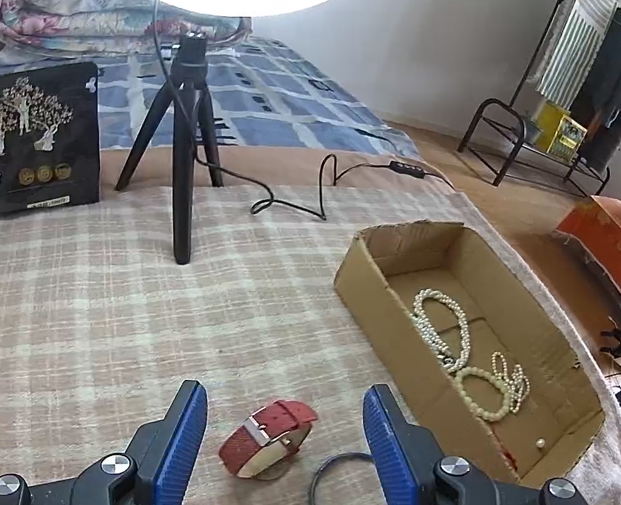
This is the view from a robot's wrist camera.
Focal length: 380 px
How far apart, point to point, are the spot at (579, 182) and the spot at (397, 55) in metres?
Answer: About 2.13 meters
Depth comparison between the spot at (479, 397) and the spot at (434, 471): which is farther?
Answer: The spot at (479, 397)
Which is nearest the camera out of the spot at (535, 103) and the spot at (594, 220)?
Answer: The spot at (594, 220)
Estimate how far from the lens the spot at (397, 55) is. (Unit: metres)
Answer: About 1.68 meters
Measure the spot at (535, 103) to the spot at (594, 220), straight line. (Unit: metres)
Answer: About 0.91 meters
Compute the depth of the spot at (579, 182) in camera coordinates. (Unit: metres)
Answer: About 2.65 meters
